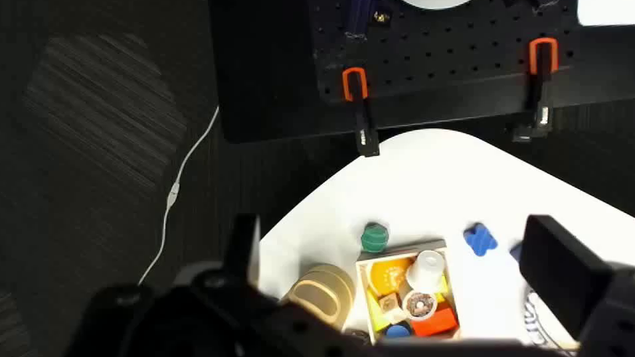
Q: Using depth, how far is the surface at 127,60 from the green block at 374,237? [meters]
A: roughly 1.17 m
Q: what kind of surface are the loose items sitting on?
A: They're on a smooth white tabletop with a curved edge.
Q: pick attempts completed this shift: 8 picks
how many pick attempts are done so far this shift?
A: 8 picks have been completed so far this shift.
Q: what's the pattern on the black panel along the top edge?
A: grid of small holes
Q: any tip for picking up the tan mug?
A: grip it by the handle
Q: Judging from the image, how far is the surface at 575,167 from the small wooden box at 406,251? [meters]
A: roughly 0.83 m
